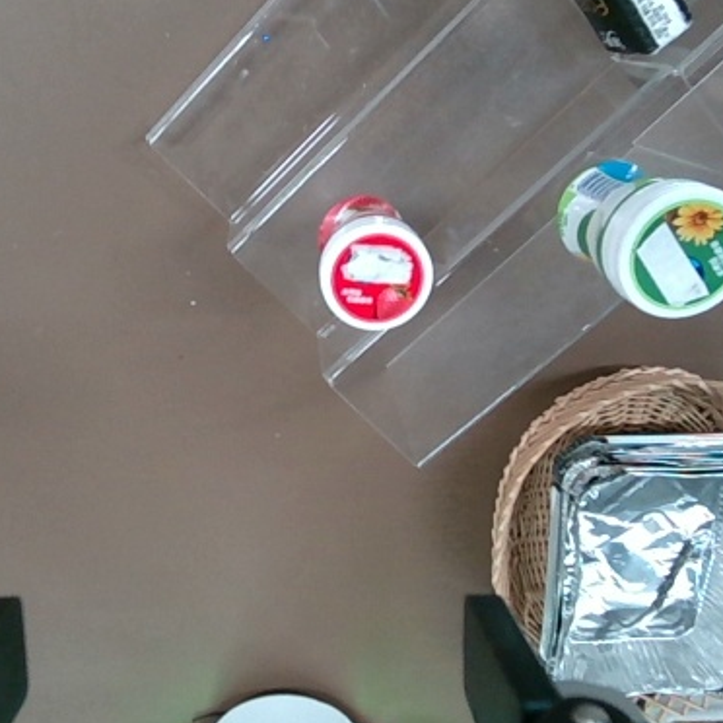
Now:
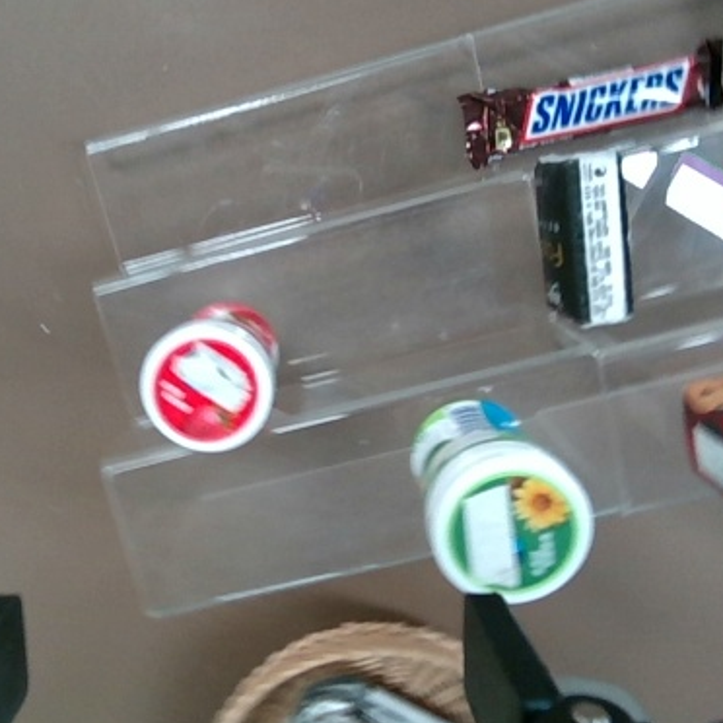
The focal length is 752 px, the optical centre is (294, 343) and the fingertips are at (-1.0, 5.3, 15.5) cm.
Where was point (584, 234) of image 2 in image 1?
out of view
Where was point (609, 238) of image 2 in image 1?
out of view
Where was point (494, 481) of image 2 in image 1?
[653, 224]
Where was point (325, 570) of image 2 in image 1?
[536, 363]
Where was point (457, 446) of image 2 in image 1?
[604, 213]
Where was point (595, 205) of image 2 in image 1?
out of view
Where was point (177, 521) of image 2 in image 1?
[398, 388]
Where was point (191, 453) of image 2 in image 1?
[386, 332]
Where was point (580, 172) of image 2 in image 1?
out of view
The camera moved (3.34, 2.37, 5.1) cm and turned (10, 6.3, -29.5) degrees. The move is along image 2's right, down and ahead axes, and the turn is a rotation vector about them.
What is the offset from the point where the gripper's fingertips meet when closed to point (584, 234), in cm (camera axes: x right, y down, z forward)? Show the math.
Match in image 1: out of view, so can't triangulate
Estimated depth ≈ 32.6 cm
Right of the camera = (x - centre x) × depth / focal length = (584 - 294) × 32.6 / 752 = 12.6 cm
Down from the camera = (y - centre y) × depth / focal length = (234 - 343) × 32.6 / 752 = -4.7 cm
From the fingertips = (right, down, depth) - fingertips = (12.6, -4.7, 32.6) - (-1.0, 5.3, 15.5) = (13.6, -10.0, 17.1) cm
Between the fingers? no
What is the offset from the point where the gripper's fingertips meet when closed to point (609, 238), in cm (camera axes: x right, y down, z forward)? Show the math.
Match in image 1: out of view, so can't triangulate
Estimated depth ≈ 32.6 cm
Right of the camera = (x - centre x) × depth / focal length = (609 - 294) × 32.6 / 752 = 13.7 cm
Down from the camera = (y - centre y) × depth / focal length = (238 - 343) × 32.6 / 752 = -4.6 cm
From the fingertips = (right, down, depth) - fingertips = (13.7, -4.6, 32.6) - (-1.0, 5.3, 15.5) = (14.7, -9.9, 17.1) cm
Between the fingers? no
